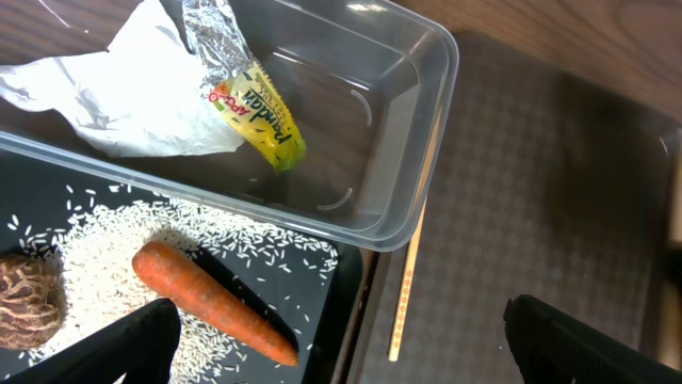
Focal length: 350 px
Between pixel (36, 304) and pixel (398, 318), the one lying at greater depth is pixel (398, 318).
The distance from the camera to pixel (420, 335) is 29 centimeters.
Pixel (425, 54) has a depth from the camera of 21 centimeters.
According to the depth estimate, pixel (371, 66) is 25 centimeters from the camera.
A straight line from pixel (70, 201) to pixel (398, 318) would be 25 centimeters long.
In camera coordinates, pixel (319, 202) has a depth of 27 centimeters.
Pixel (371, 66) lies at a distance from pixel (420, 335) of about 22 centimeters.
